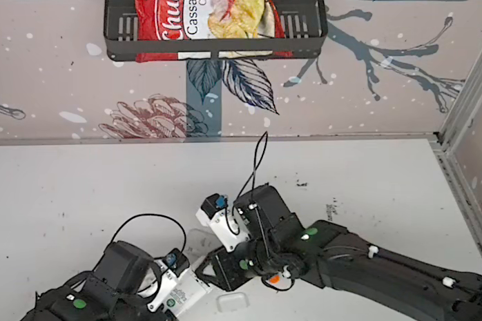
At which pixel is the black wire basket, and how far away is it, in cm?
(305, 18), 96.0 cm
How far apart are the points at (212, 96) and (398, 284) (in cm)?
74.7
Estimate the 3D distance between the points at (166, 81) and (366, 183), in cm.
51.8
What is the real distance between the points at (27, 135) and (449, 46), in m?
0.998
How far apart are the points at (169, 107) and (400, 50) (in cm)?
53.3
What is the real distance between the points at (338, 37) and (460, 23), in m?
0.246
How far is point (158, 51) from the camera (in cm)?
91.7
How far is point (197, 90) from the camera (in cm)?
118.6
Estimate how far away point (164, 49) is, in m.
0.910
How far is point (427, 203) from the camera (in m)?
1.118
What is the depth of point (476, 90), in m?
1.149
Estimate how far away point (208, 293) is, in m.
0.850
